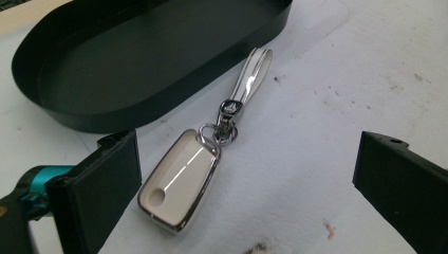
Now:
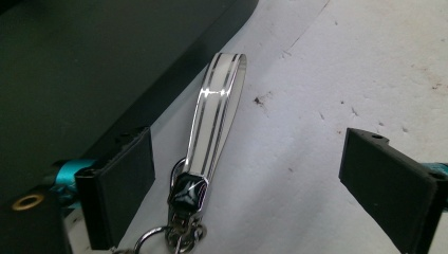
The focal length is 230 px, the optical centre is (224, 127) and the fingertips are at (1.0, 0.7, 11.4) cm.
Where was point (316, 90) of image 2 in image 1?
[314, 78]
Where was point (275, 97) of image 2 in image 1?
[287, 78]
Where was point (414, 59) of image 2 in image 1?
[381, 71]
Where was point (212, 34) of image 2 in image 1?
[253, 38]
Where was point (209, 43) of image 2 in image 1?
[251, 43]
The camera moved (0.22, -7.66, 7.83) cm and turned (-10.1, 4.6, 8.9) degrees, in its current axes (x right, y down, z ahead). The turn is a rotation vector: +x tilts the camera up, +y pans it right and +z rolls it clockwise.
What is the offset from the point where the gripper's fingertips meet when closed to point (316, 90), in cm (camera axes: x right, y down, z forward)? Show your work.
Match in image 1: (314, 78)
Lens distortion: small
With the camera's turn undone = (314, 78) rotated by (10.1, -4.6, -8.9) degrees = (286, 23)
Disparity in y = 23 - 90 = -67 px
Pixels from centre = 23 - 127 = -104 px
Depth = (focal length · move down - pixels from centre · move ahead) / disparity = (230 · (-7.66) - (-104) · 7.83) / (-67) = (-1761.8 - (-814.32)) / (-67) = -947.48 / (-67) = 14.1 cm
Right of the camera = (x - centre x) · depth / focal length = (316 - 224) · 14.1 / 230 = 5.6 cm
Down from the camera = (y - centre y) · depth / focal length = (90 - 127) · 14.1 / 230 = -2.3 cm
Offset = (right, down, depth) - fingertips = (5.6, -2.3, 14.1) - (1.0, 0.7, 11.4) = (4.6, -3.0, 2.7) cm
Would the fingertips close on that exact spot? no
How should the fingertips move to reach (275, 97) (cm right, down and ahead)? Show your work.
Match in image 1: (287, 78)
Lens distortion: small
With the camera's turn undone = (287, 78) rotated by (10.1, -4.6, -8.9) degrees = (259, 27)
Disparity in y = 27 - 97 = -70 px
Pixels from centre = 27 - 127 = -100 px
Depth = (focal length · move down - pixels from centre · move ahead) / disparity = (230 · (-7.66) - (-100) · 7.83) / (-70) = (-1761.8 - (-783)) / (-70) = -978.8 / (-70) = 14.0 cm
Right of the camera = (x - centre x) · depth / focal length = (275 - 224) · 14.0 / 230 = 3.1 cm
Down from the camera = (y - centre y) · depth / focal length = (97 - 127) · 14.0 / 230 = -1.8 cm
Offset = (right, down, depth) - fingertips = (3.1, -1.8, 14.0) - (1.0, 0.7, 11.4) = (2.1, -2.5, 2.6) cm
Would the fingertips close on that exact spot? no
